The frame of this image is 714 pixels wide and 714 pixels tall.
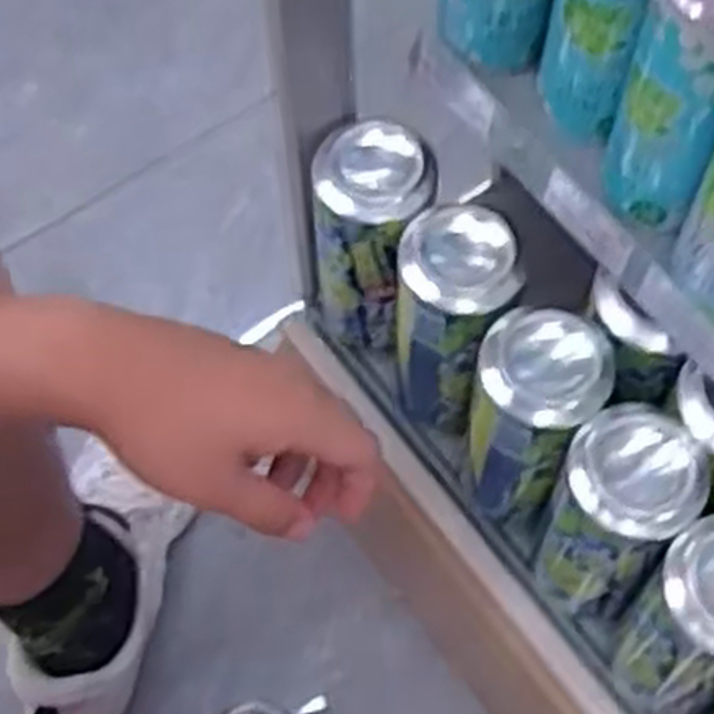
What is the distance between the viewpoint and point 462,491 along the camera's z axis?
71.9 centimetres

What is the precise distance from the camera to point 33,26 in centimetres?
148.0

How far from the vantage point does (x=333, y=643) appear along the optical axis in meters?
0.993

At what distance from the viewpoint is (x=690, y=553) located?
1.777 ft

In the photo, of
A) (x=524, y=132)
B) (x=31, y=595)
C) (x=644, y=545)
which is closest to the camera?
(x=644, y=545)

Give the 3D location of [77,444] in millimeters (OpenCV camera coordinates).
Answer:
(-231, 72, 1014)

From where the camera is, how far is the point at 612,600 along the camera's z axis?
25.86 inches

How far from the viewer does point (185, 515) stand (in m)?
1.005

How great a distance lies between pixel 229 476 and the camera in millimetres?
504

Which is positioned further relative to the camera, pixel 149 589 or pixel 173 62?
pixel 173 62

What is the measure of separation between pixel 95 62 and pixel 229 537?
0.679 m

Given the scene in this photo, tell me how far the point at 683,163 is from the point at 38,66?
1107 mm

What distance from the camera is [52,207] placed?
4.465ft

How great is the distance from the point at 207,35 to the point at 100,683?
768 mm

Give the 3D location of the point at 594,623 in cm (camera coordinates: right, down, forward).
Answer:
(13.4, 15.1, 67.4)

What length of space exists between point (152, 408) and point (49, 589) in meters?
0.415

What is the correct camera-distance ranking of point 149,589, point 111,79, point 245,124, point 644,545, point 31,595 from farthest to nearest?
point 111,79
point 245,124
point 149,589
point 31,595
point 644,545

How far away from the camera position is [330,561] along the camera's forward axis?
101.3 cm

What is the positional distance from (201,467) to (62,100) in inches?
40.99

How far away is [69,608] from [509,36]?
518 millimetres

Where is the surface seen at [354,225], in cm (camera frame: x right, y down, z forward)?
(-0.1, -7.0, 63.5)

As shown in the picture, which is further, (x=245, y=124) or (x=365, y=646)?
(x=245, y=124)

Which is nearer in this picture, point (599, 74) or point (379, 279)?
point (599, 74)
